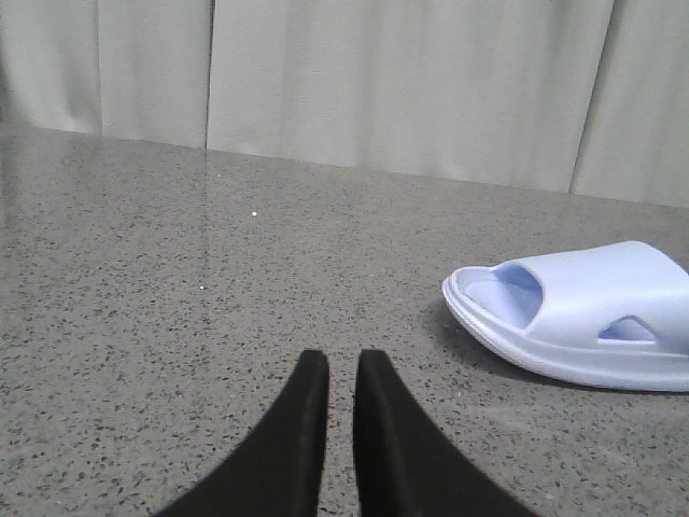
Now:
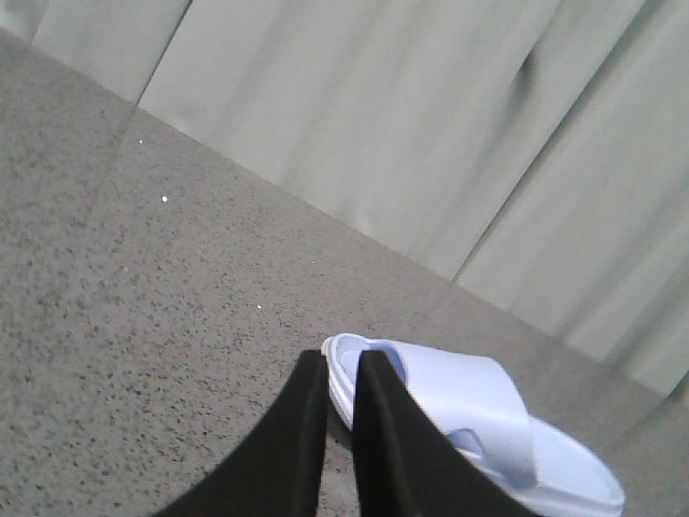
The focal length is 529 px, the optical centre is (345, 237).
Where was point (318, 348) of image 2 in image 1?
[440, 292]
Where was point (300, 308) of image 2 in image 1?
[413, 264]
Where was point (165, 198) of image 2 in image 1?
[254, 213]
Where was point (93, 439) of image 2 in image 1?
hidden
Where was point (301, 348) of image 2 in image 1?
[426, 299]
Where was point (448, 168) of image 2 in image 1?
[517, 79]
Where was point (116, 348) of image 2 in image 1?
[249, 346]
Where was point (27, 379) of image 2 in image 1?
[178, 393]
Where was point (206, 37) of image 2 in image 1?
[238, 59]
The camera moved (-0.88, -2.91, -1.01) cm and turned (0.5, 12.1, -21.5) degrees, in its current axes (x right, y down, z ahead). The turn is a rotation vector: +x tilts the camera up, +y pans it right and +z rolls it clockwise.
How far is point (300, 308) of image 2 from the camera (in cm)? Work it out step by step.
Match in image 1: (413, 264)
Lens distortion: small
With the camera's turn undone = (413, 264) rotated by (-0.5, -12.1, 21.5) degrees = (288, 271)
Disparity in y = 271 − 308 = -37 px
Pixels from centre = 271 − 237 = 34 px
Depth = (focal length × move down − pixels from centre × move ahead) / disparity = (529 × (-2.91) − 34 × (-1.01)) / (-37) = (-1539.39 − (-34.34)) / (-37) = -1505.05 / (-37) = 40.7 cm
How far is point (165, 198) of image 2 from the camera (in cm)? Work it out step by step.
Match in image 1: (254, 213)
Lens distortion: small
With the camera's turn undone = (254, 213) rotated by (-0.5, -12.1, 21.5) degrees = (151, 161)
Disparity in y = 161 − 198 = -37 px
Pixels from centre = 161 − 237 = -76 px
Depth = (focal length × move down − pixels from centre × move ahead) / disparity = (529 × (-2.91) − (-76) × (-1.01)) / (-37) = (-1539.39 − 76.76) / (-37) = -1616.15 / (-37) = 43.7 cm
